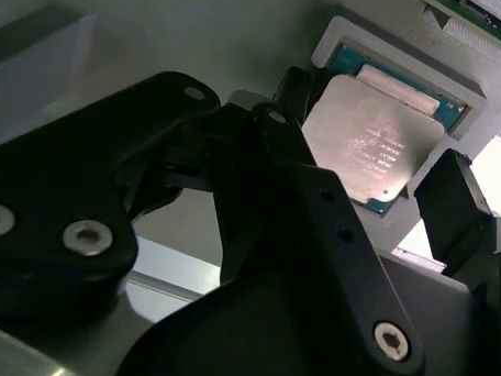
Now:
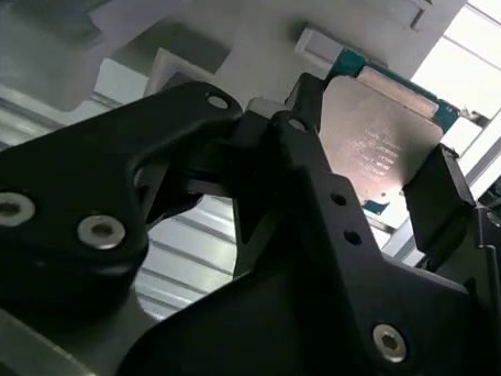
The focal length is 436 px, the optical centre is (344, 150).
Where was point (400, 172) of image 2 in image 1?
moved
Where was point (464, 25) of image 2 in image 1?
out of view
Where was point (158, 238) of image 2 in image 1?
out of view
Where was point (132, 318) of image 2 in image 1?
on the gripper
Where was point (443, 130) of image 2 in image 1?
moved
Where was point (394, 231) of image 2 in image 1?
hidden
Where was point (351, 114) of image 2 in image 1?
moved
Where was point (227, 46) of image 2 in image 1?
hidden
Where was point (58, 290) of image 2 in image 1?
on the gripper
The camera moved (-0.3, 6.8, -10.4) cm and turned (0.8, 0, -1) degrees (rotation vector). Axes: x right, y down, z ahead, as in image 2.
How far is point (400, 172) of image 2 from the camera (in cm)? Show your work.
Same point in image 1: it moved, so can't triangulate
Depth by eye ≈ 15.2 cm
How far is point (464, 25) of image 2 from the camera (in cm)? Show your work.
Same point in image 1: out of view, so can't triangulate
Depth by eye ≈ 26.9 cm
